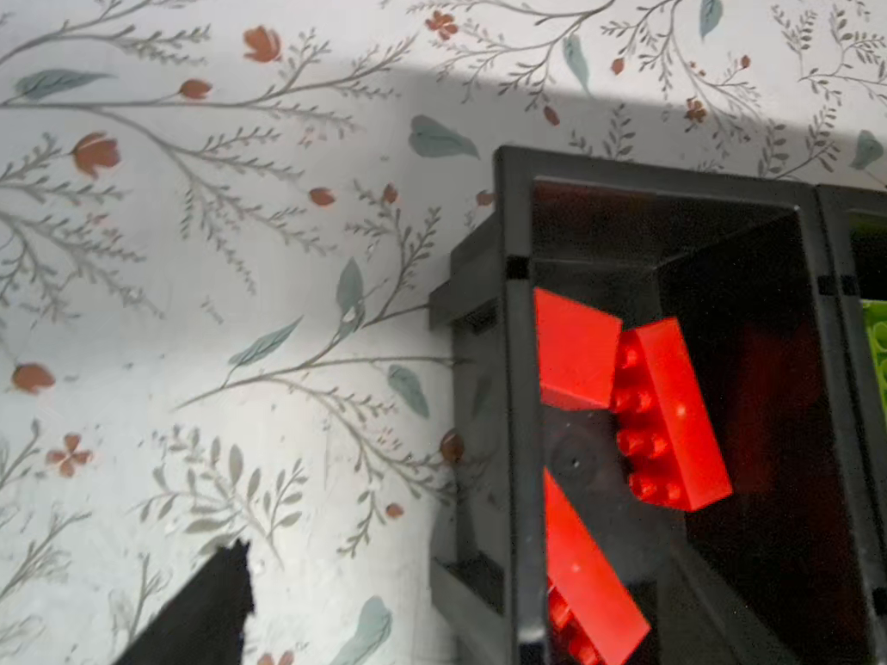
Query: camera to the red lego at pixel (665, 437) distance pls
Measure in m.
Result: 0.214 metres.
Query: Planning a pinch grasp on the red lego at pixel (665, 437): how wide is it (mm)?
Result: 34 millimetres.
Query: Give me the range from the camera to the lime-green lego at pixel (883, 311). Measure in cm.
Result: 27.4 centimetres.
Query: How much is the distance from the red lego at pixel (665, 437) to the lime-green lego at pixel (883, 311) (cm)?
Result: 14.4 centimetres.
